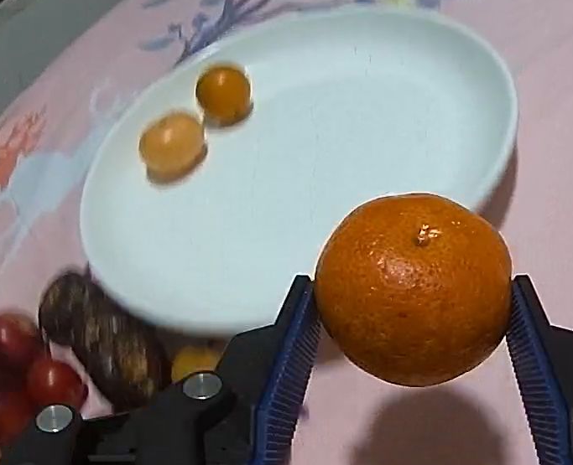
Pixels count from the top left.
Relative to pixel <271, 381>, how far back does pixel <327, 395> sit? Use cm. 12.5 centimetres
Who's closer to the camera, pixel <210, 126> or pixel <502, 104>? Pixel <502, 104>
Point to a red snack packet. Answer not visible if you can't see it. not visible
